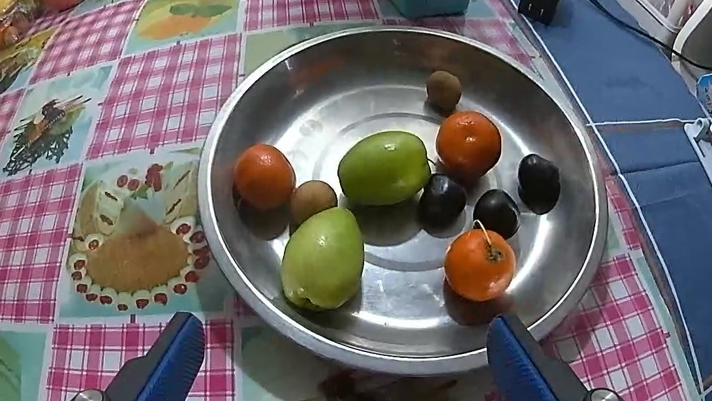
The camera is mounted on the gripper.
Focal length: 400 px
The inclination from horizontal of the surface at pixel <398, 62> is 50 degrees.
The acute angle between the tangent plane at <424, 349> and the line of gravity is 29 degrees.
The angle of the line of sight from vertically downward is 31 degrees.
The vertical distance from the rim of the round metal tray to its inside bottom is 34 millimetres.
